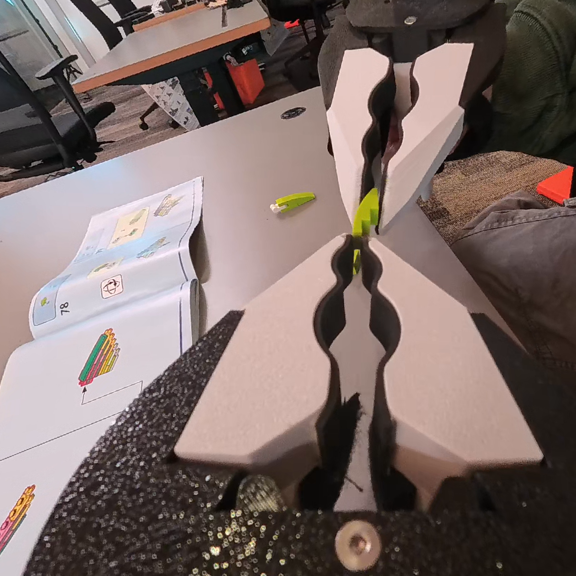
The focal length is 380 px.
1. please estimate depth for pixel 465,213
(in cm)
124.5 centimetres
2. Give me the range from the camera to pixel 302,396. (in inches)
3.0 inches
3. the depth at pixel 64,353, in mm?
283 millimetres
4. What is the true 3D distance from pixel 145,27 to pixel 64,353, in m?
2.702 metres
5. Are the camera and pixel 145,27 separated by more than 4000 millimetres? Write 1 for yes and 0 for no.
0
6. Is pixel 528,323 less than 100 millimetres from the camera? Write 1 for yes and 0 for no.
0
